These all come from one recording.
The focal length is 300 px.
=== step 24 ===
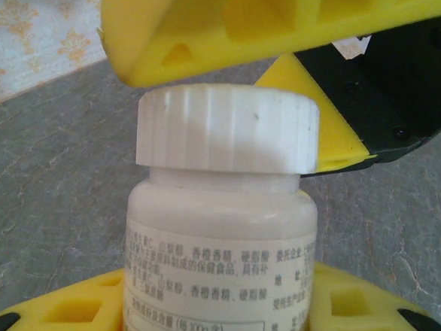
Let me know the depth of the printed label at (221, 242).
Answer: About 2.2 inches
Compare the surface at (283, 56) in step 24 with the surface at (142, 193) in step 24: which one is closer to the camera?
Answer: The surface at (142, 193) in step 24
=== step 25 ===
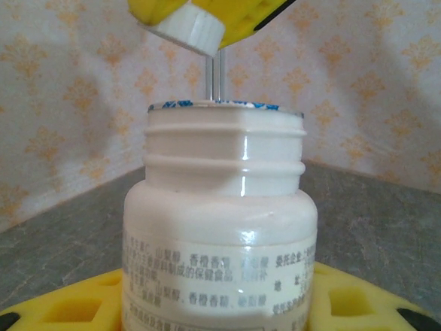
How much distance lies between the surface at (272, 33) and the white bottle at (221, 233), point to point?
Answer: About 25.8 inches
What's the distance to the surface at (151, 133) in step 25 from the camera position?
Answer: About 2.5 inches
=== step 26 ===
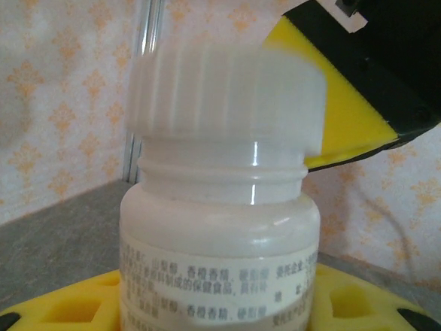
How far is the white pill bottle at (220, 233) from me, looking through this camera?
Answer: About 2.1 inches
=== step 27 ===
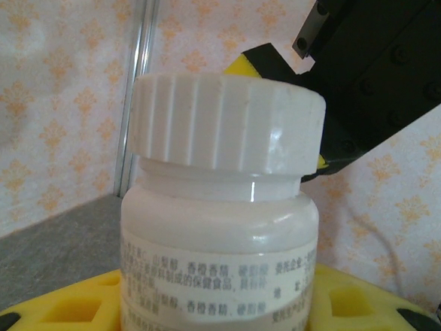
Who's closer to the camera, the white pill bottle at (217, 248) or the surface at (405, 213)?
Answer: The white pill bottle at (217, 248)
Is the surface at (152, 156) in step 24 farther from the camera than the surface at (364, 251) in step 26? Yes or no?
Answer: No
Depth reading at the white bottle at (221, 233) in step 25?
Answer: About 2.0 inches
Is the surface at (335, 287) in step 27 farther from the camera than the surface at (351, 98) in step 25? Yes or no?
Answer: No
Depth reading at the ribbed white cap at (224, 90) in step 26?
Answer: About 2.2 inches
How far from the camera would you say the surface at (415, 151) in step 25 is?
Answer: About 22.1 inches
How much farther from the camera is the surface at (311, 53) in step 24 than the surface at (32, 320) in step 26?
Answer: 2.7 inches
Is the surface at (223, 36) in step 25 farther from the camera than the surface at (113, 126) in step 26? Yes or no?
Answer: No
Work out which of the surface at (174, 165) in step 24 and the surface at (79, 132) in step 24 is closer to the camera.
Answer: The surface at (174, 165) in step 24
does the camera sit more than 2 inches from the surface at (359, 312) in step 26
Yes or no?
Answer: Yes
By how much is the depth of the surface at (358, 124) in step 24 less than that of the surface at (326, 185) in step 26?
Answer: 19.5 inches
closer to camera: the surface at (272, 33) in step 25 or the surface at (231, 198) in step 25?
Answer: The surface at (231, 198) in step 25
